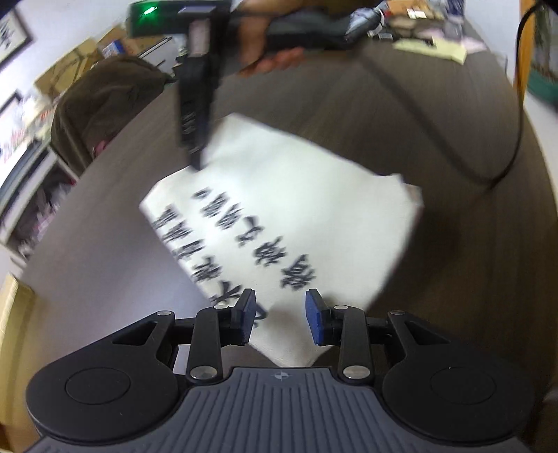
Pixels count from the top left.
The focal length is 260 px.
Depth reading at the surface at (404, 158)? Use centimetres.
22.7 cm

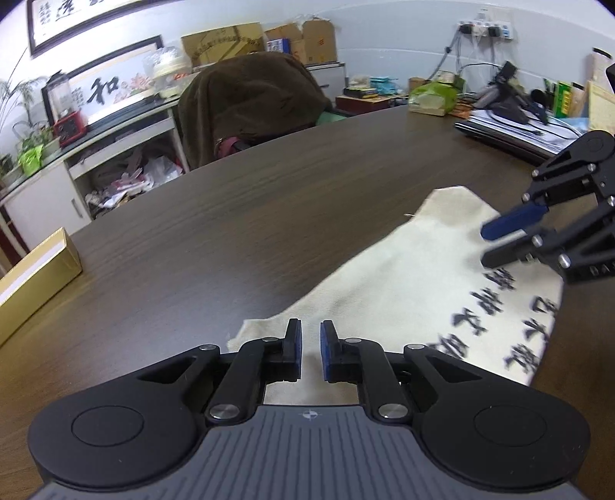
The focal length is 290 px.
Depth reading at the surface at (370, 325)? Use centimetres.
18.4 cm

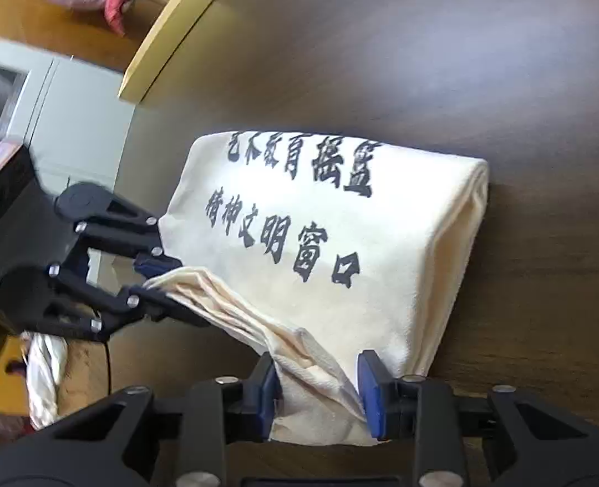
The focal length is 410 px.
Depth reading at the surface at (461, 146)? Use centimetres.
16.2 cm

